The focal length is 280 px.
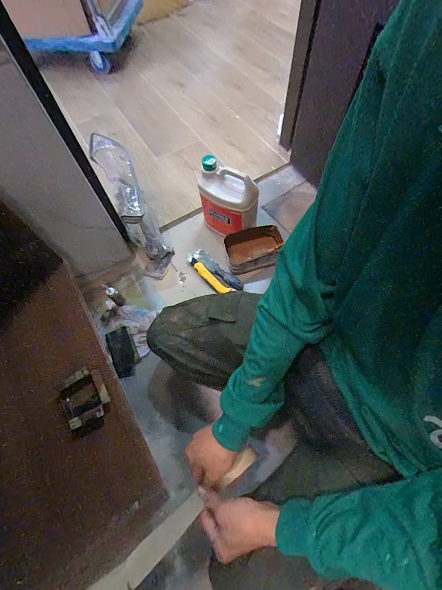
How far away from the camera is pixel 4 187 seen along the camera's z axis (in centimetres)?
62.0

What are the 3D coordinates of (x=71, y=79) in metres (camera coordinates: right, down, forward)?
(-0.701, -1.014, 1.324)

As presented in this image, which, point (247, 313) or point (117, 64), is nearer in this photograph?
point (247, 313)

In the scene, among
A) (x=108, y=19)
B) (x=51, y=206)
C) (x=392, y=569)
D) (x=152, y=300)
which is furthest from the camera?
(x=108, y=19)

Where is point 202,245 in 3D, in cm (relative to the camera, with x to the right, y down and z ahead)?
(-6.8, -17.8, 100.7)

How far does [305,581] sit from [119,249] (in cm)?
88.7

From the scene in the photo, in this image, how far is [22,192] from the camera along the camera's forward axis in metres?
0.649

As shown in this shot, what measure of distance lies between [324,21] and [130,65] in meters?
1.420

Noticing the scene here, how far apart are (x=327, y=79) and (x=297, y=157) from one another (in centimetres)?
24.9

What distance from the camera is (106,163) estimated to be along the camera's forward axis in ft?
2.852

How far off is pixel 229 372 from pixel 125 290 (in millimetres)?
524

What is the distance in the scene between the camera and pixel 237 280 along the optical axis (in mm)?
870

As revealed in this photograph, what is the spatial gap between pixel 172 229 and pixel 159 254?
120 millimetres

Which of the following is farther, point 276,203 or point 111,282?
point 276,203

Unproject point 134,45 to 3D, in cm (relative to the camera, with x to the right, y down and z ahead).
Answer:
(-56.9, -164.9, 185.6)

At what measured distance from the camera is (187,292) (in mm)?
902

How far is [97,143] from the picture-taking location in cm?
82.3

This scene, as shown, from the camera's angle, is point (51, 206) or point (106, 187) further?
point (106, 187)

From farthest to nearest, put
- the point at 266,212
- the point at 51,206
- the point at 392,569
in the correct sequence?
the point at 266,212 > the point at 51,206 > the point at 392,569

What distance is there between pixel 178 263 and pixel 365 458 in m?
0.733

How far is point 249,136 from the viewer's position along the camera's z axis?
1.522 m

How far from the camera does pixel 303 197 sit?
3.366 feet

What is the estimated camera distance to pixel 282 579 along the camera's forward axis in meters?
0.420
